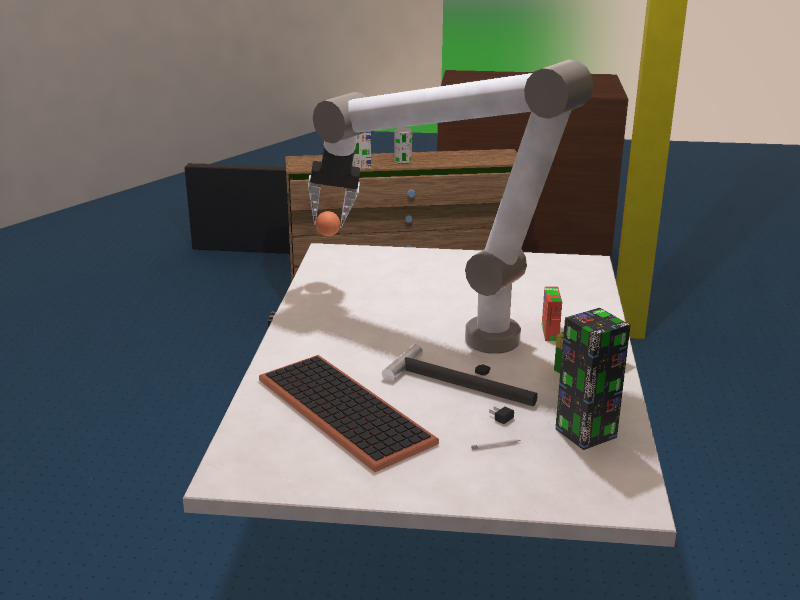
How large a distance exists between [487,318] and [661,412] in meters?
1.500

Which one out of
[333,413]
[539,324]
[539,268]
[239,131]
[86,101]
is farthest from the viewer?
[239,131]

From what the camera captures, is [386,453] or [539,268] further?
[539,268]

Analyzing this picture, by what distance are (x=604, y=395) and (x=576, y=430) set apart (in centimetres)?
7.7

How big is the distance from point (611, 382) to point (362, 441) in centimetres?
41.0

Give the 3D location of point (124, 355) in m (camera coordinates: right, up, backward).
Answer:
(-0.999, -0.201, -3.467)

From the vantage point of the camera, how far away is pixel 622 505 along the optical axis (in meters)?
1.423

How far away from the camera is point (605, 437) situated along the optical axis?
1569 millimetres

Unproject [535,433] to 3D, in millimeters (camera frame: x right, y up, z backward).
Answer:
(226, -223, -1597)

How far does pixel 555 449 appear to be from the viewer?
1.555 metres

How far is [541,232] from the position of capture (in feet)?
13.154

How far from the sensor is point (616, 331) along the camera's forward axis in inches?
58.43

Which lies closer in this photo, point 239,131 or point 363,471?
point 363,471

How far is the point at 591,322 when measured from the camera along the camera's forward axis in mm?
1501

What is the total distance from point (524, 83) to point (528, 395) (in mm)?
535

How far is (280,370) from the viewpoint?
175.2 cm

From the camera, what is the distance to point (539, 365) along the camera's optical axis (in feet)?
5.928

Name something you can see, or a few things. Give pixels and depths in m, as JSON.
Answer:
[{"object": "ball", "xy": [327, 223], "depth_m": 2.035}, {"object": "keyboard", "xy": [349, 412], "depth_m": 1.623}]
